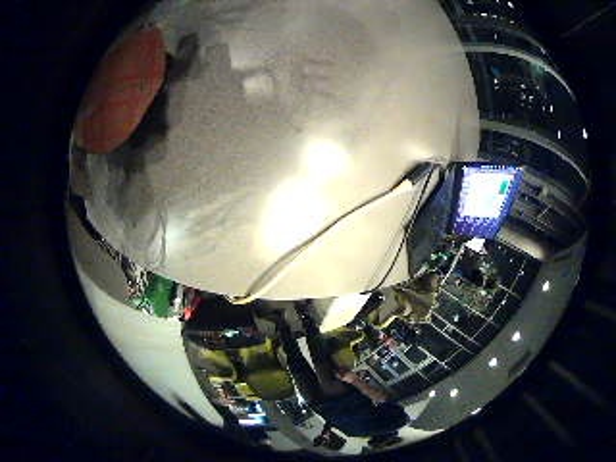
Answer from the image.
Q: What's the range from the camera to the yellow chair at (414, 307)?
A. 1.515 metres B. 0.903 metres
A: B. 0.903 metres
